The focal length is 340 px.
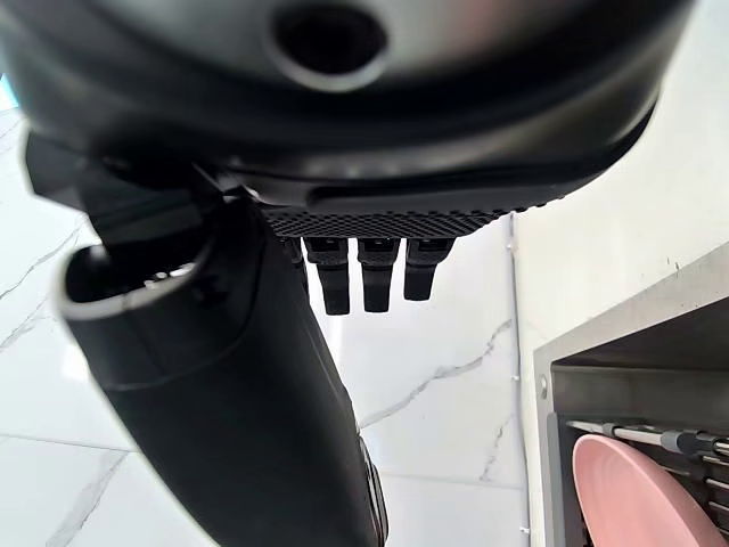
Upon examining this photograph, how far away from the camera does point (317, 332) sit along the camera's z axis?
73mm

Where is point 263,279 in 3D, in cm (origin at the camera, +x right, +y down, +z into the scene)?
(-1.7, -0.1, 6.0)

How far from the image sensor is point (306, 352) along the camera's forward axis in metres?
0.068

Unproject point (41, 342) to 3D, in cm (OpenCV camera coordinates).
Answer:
(-50.8, 9.0, 53.9)

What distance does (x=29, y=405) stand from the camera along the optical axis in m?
0.502

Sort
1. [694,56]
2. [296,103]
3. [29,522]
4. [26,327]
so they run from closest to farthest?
[296,103]
[694,56]
[29,522]
[26,327]

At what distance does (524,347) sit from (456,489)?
0.747 ft

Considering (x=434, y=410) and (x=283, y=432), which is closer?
(x=283, y=432)

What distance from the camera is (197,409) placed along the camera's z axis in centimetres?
5.6

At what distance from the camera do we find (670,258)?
0.793 ft

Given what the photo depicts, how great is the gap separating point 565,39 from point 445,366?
1.710ft

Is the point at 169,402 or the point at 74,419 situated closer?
the point at 169,402

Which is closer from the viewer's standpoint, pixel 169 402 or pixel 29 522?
pixel 169 402

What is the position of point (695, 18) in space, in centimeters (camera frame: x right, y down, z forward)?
(18.3, -14.7, 18.1)

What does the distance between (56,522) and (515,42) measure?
0.680 m

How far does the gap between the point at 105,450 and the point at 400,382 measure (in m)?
0.427

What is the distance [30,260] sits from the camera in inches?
23.44

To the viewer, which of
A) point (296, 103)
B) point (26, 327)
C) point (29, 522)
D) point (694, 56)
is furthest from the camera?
point (26, 327)

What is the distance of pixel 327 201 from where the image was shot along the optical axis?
0.066 m

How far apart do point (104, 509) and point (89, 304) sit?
1.913 ft

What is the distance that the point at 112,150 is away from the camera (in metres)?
0.050

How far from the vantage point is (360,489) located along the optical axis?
79 millimetres
